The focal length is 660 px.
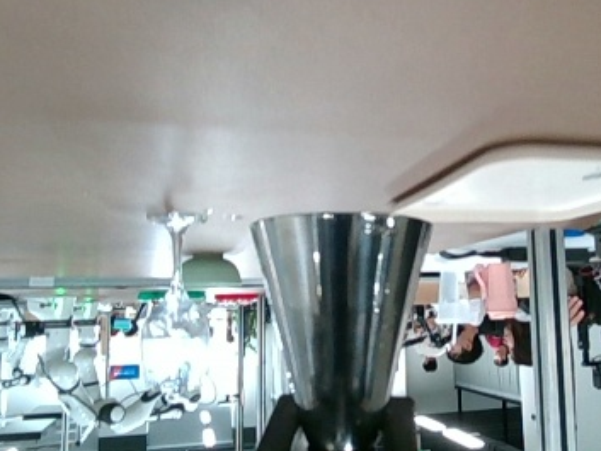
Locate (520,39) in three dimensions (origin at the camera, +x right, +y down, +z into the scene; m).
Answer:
(0.095, -0.081, 0.276)

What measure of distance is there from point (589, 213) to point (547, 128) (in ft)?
1.14

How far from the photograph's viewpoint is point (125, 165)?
1.706ft

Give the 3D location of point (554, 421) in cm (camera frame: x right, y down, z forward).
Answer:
(33.7, 26.1, 84.7)

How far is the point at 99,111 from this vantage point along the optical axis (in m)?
0.38

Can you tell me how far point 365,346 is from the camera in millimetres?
131

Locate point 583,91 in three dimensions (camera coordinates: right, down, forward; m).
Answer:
(0.152, -0.072, 0.337)

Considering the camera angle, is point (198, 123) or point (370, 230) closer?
point (370, 230)

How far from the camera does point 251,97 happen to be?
1.172ft

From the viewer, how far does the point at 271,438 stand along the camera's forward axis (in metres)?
0.14

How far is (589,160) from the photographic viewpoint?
45.5 centimetres

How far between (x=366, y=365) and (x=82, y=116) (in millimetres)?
308

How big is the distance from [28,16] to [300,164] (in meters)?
0.28

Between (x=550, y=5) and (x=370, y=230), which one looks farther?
(x=550, y=5)

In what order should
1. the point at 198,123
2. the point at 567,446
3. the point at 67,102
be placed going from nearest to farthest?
the point at 67,102, the point at 198,123, the point at 567,446

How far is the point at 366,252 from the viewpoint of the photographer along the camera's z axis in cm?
12.7

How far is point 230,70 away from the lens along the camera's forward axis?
1.040ft

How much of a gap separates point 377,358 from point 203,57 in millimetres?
205

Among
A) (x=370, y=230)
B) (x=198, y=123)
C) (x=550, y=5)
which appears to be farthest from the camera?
(x=198, y=123)

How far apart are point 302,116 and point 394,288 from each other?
269 millimetres

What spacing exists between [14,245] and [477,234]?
2.391 feet

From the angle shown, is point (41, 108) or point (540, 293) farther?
point (540, 293)

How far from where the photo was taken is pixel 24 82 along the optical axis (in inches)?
13.31
